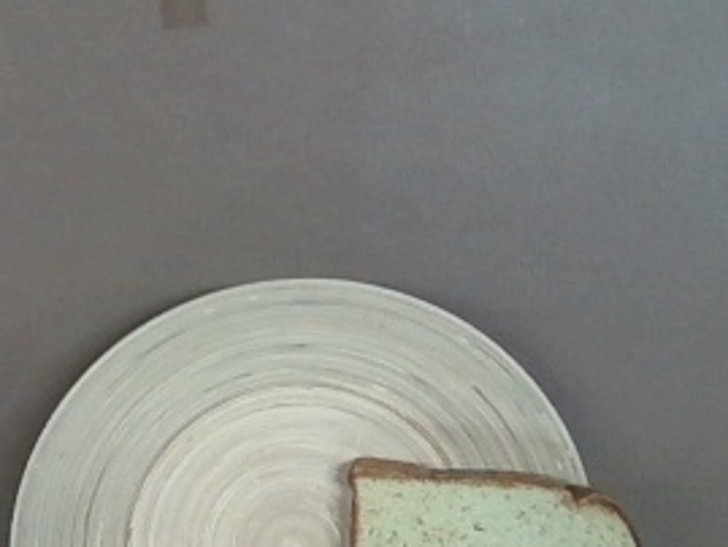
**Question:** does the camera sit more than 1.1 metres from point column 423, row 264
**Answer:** No

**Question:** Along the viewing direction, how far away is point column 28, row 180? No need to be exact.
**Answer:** 0.53 metres

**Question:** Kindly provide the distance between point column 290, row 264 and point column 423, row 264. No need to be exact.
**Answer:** 0.07 metres

